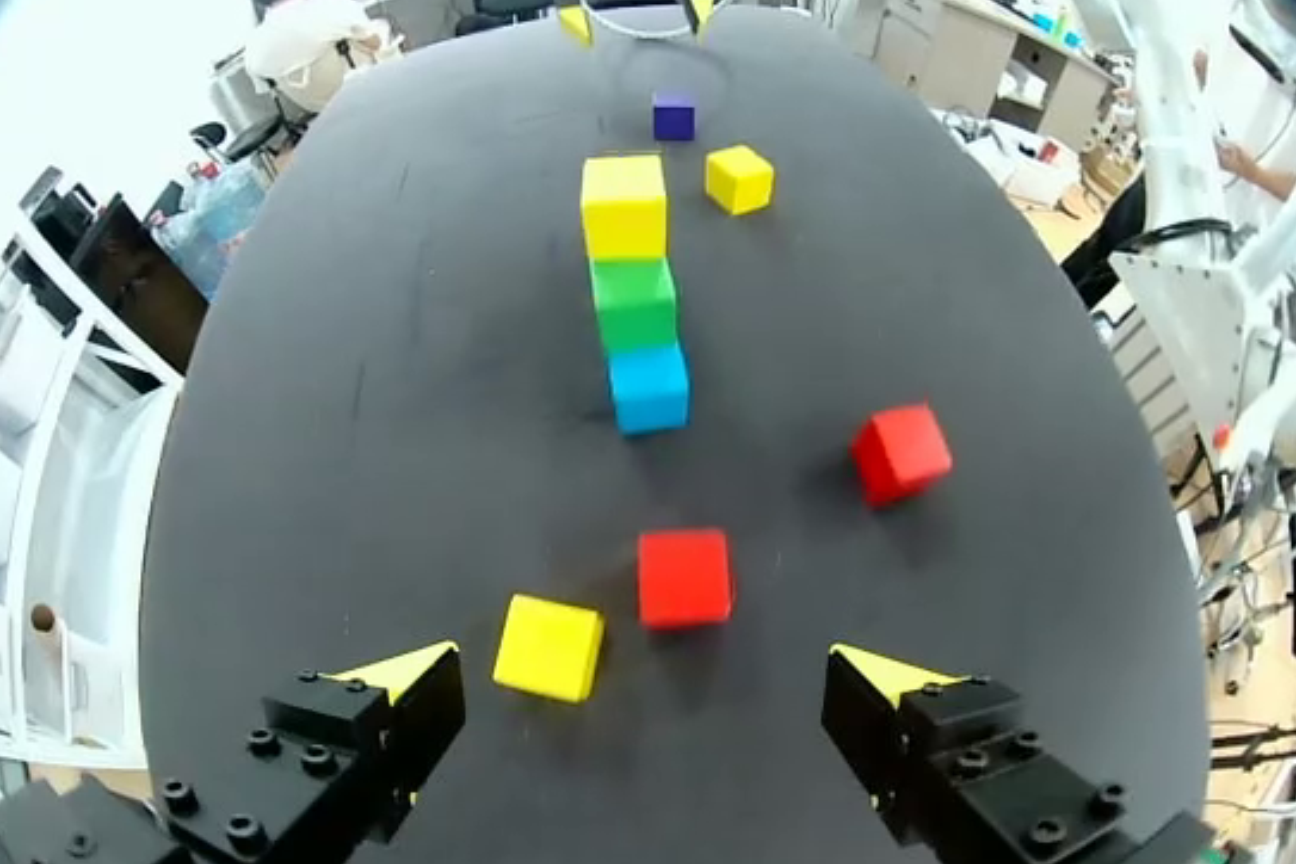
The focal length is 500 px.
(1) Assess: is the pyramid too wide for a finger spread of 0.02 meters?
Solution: Yep
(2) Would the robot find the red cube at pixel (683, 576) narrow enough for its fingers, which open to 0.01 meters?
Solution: Nope
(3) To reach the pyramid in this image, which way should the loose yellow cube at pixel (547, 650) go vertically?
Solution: up
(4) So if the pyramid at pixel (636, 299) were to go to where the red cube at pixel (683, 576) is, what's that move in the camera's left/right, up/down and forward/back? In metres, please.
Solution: right by 0.016, down by 0.099, back by 0.010
